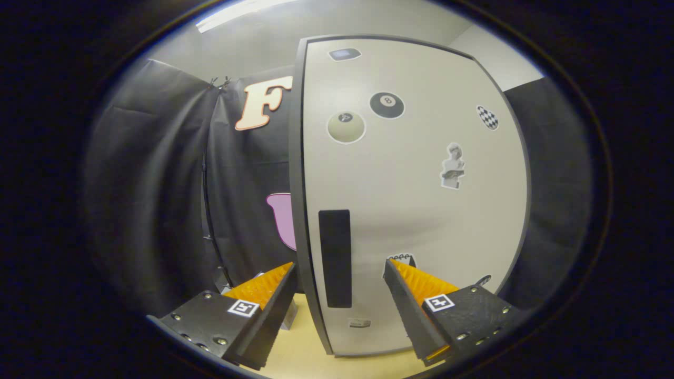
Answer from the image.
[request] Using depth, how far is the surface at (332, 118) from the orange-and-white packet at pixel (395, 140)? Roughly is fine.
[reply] can't see any orange-and-white packet
[request] How far away does the surface at (289, 241) sit from the point where this was shot? Roughly is fine.
[reply] 67cm
[request] Find the pale cabinet door. Give the pixel, then the depth in cm.
[reply] (416, 211), 19cm
